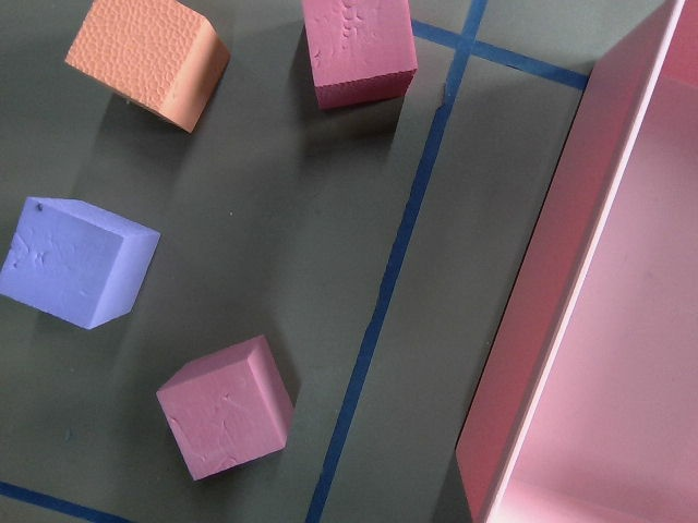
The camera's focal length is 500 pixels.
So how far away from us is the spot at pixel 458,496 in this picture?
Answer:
36.5 centimetres
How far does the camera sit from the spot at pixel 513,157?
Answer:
34.8 centimetres
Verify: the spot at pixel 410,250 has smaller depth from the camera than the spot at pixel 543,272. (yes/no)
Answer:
no
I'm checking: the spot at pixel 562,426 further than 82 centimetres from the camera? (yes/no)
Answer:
no
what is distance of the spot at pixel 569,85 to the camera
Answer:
34.5 centimetres
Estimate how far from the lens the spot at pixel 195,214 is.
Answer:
34.9 centimetres
